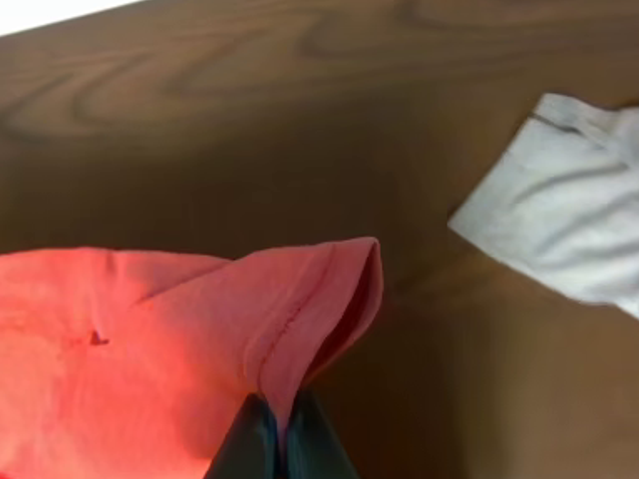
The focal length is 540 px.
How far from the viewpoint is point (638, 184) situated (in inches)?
16.91

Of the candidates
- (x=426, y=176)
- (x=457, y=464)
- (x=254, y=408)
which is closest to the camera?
(x=254, y=408)

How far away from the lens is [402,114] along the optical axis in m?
0.481

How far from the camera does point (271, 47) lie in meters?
0.512

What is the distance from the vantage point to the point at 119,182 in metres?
0.507

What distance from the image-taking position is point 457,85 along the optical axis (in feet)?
1.571

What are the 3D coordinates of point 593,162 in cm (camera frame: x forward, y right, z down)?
(43.9, 21.4, -6.0)

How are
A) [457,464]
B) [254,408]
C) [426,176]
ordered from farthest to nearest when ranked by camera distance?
[426,176], [457,464], [254,408]

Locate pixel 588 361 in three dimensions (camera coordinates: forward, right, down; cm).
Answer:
(42.3, 20.2, 9.2)

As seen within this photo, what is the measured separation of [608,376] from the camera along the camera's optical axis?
16.51 inches

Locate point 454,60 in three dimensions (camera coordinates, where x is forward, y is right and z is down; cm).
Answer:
(48.4, 11.8, -15.7)

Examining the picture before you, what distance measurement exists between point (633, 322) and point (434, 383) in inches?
6.09

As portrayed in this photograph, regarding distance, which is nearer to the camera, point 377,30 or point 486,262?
point 486,262

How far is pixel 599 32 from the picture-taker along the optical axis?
0.471 m

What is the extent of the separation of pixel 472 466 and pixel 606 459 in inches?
3.70

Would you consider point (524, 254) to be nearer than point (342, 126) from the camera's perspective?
Yes

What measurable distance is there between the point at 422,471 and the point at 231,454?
1.298ft

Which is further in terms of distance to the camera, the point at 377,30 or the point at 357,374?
the point at 377,30

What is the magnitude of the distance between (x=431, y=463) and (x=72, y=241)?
37.2 centimetres

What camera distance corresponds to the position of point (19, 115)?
0.538 m

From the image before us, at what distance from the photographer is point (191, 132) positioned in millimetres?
506

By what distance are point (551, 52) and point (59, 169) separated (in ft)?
1.532
